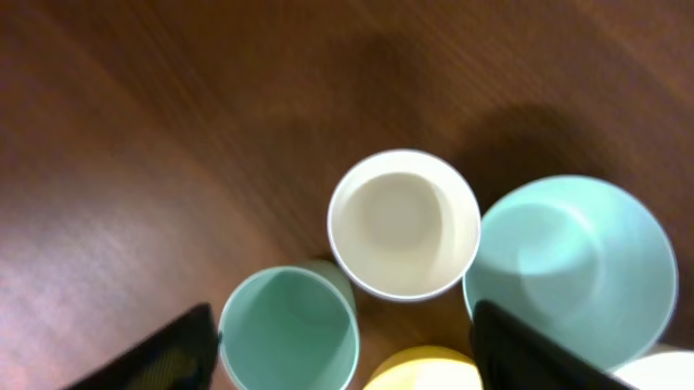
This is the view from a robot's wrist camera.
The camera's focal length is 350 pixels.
Input: If this image were mirrored left-to-right, would the green cup @ (287, 323) then be to the left or right of the mint cup @ (575, 267)?
Output: Right.
Input: To grab the green cup @ (287, 323) from the side while staying clear of the mint cup @ (575, 267), approach from its right or left side, camera's view?
Output: Left.
